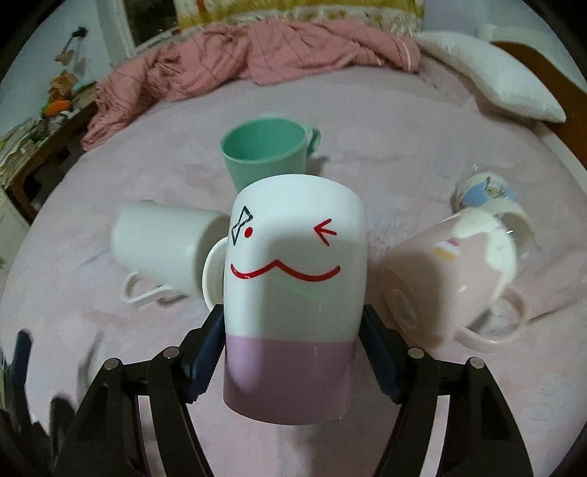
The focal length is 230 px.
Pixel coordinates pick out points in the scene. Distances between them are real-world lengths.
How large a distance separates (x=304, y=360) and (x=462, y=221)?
13.8 centimetres

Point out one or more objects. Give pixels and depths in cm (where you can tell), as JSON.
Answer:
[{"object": "blue-patterned cup", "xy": [488, 190]}, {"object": "pink mug", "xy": [451, 271], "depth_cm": 11.1}]

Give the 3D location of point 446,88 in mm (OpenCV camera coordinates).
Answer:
(560, -584, 523)

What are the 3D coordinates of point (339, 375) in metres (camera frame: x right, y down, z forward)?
(0.020, 0.055, 0.085)

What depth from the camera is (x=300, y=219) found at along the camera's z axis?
0.287 ft

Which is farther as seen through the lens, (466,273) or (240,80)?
(240,80)

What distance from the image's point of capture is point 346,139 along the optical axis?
1.101 ft

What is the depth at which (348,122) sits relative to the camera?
14.61 inches

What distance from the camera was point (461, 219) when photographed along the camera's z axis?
0.421ft

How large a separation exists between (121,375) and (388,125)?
48.2 cm

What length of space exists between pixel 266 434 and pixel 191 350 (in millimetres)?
108

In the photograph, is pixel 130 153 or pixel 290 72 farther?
pixel 290 72

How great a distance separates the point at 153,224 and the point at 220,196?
13.3 centimetres

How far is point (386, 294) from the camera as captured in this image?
16.3cm

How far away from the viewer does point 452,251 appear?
11.5 centimetres

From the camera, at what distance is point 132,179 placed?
35.4cm

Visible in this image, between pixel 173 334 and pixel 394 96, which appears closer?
pixel 173 334

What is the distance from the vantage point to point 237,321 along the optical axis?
8.8 centimetres
